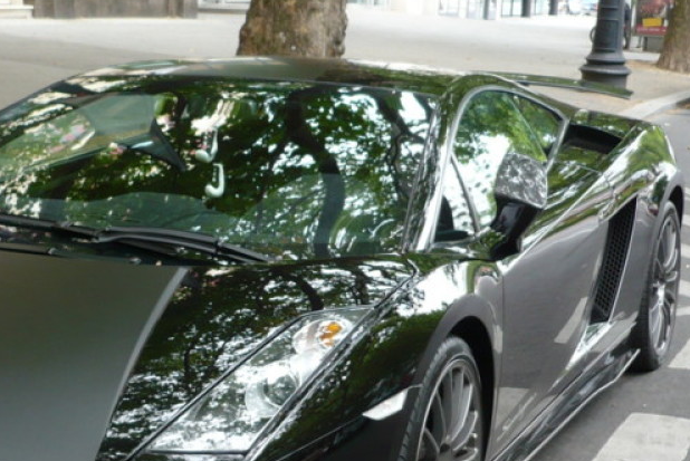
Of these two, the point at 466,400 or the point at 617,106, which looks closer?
the point at 466,400

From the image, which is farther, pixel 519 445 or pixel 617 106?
pixel 617 106

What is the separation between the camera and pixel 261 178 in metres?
4.25

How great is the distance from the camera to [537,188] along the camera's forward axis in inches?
175

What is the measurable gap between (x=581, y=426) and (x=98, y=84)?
7.41 ft

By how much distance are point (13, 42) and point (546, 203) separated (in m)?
18.0

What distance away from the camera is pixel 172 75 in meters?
4.84

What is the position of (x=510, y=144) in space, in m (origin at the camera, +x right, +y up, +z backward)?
(0.53, 0.28, -5.01)

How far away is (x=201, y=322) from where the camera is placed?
140 inches

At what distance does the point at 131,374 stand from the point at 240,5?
40046 millimetres

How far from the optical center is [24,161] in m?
4.52

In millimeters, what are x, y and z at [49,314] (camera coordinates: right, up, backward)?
(-702, -198, -3564)

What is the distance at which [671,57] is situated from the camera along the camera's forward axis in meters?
27.9

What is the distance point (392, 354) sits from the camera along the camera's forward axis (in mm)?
3565

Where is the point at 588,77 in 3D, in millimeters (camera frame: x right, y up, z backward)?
(3118, 1955, -19995)

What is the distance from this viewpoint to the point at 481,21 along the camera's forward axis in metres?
46.7

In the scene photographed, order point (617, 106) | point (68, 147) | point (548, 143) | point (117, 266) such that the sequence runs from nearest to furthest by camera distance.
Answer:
point (117, 266), point (68, 147), point (548, 143), point (617, 106)

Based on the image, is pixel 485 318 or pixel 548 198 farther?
pixel 548 198

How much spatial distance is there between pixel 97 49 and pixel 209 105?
1739 cm

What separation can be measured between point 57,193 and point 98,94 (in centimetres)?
63

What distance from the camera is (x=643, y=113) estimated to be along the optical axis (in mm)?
19869

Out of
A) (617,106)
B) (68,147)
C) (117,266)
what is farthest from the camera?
(617,106)

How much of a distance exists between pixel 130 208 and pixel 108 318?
0.68 metres
